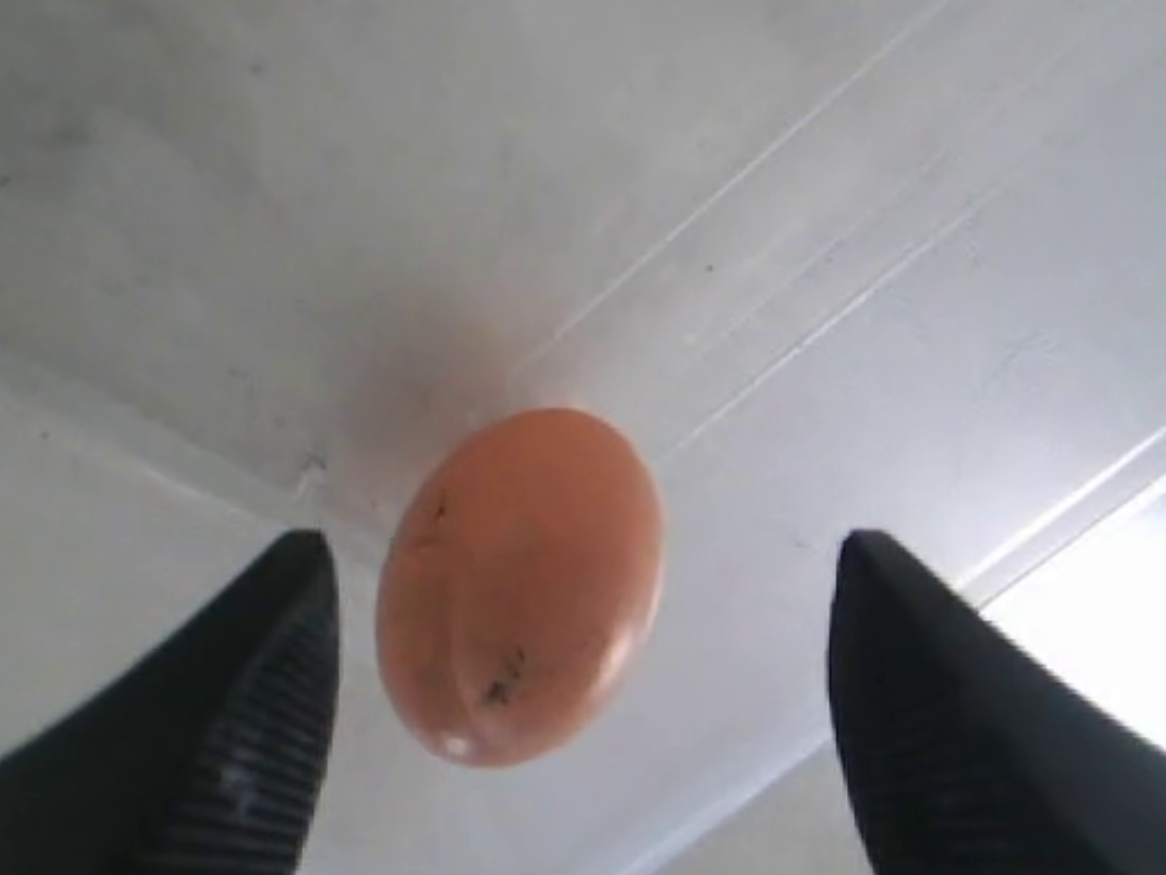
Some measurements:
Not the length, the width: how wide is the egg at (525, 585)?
approximately 40 mm
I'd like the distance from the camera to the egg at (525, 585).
approximately 160 mm
